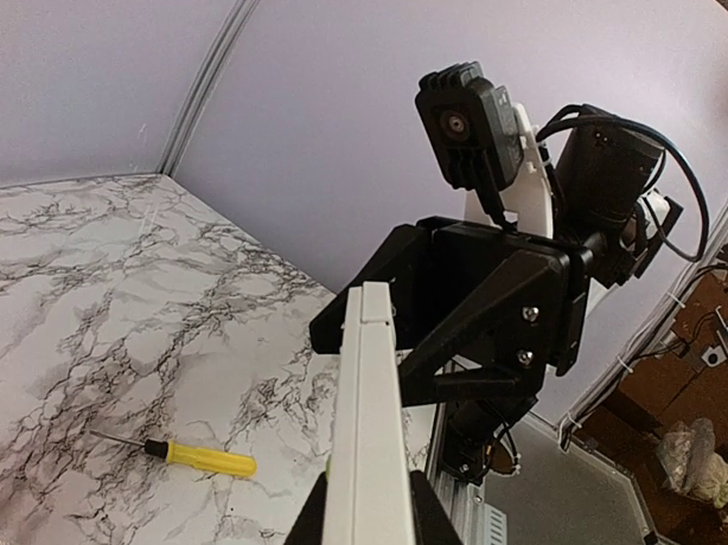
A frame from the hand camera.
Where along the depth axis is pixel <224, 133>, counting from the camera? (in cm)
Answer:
Roughly 77.0 centimetres
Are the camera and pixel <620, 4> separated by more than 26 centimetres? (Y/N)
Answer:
Y
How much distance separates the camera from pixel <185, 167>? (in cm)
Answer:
Roughly 81.2 centimetres
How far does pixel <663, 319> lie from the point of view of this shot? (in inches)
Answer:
Roughly 23.8 inches
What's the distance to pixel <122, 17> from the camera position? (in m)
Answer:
Roughly 0.471 metres
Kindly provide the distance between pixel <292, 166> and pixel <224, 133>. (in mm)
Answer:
Roughly 177 millimetres
